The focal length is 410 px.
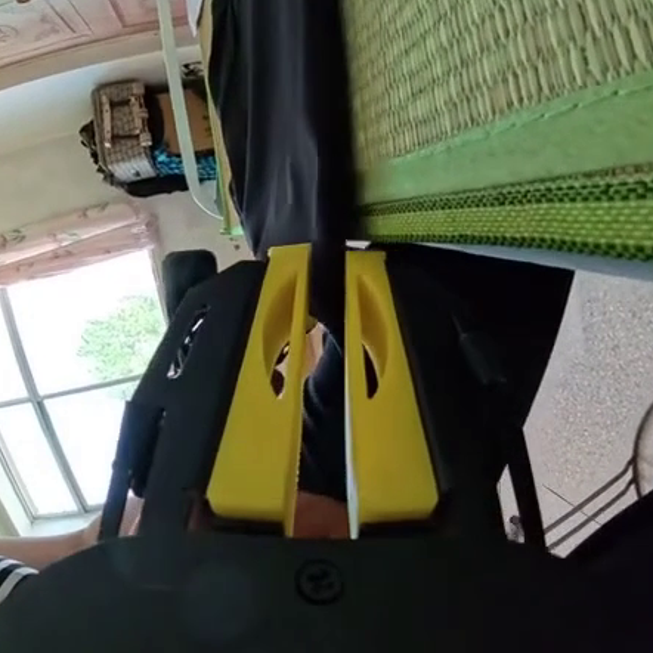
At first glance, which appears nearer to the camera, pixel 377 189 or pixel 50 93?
pixel 377 189

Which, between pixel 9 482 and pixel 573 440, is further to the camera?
pixel 9 482

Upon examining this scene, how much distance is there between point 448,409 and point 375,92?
137 mm

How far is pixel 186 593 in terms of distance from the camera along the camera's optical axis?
4.8cm

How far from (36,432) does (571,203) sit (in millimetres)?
4663

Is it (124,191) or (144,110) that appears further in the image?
(124,191)

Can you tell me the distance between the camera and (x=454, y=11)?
92 mm

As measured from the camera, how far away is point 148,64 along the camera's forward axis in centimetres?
196.8

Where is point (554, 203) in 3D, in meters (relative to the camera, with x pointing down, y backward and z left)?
(-0.026, -0.082, -0.052)

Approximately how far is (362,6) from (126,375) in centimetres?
385.5

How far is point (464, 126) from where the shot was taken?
10.5 centimetres

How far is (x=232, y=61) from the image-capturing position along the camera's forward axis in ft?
1.206

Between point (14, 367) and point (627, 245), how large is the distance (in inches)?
173.61

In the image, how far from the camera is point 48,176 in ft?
8.871

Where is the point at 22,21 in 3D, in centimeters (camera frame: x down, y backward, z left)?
(-128.9, -119.8, 137.7)

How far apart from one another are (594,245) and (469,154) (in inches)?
1.88

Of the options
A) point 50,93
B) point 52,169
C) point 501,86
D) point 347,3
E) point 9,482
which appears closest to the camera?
point 501,86

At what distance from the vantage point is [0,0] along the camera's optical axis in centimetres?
96.4

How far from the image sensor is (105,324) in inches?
129.99

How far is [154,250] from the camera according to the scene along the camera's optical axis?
3.096m

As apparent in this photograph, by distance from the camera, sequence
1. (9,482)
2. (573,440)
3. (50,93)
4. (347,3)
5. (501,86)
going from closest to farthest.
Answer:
1. (501,86)
2. (347,3)
3. (573,440)
4. (50,93)
5. (9,482)

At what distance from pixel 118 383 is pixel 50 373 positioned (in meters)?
0.674

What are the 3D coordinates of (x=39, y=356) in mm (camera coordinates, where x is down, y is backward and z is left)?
(363, -3278, 2619)
